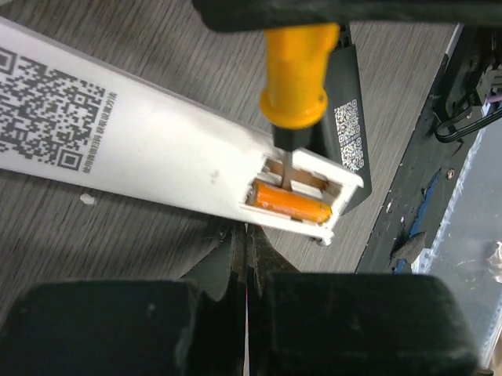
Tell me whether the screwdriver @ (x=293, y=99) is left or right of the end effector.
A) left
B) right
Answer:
B
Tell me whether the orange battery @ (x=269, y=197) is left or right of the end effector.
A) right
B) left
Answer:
A
